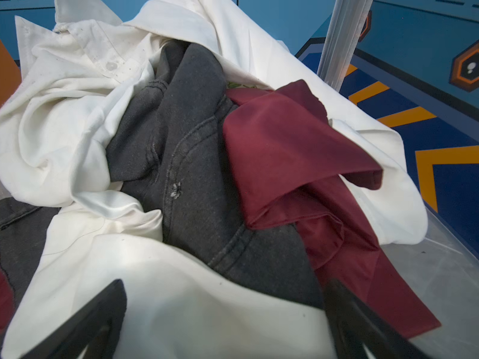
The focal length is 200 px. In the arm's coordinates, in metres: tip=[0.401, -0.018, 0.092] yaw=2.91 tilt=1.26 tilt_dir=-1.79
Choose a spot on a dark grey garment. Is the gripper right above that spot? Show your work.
Dark grey garment: pixel (166, 152)
Going straight down, the gripper lands at: (222, 288)
Gap right in the image ≈ -0.036 m
Gap up in the image ≈ 0.074 m
Image right, in the arm's axes = (cos(yaw), sin(yaw)) = (cos(2.91), sin(2.91)) = (-0.973, 0.230)
Image up, in the arm's axes = (-sin(yaw), cos(yaw)) = (-0.230, -0.973)
Move = gap right × image right + gap up × image up = -0.036 × (-0.973, 0.230) + 0.074 × (-0.230, -0.973) = (0.018, -0.080) m
New position = tip + move = (0.401, -0.018) + (0.018, -0.080) = (0.419, -0.098) m
Distance to move = √(0.018² + (-0.080)²) = 0.082 m
Lined up (within 0.02 m)? 0.082 ≥ 0.02, so no
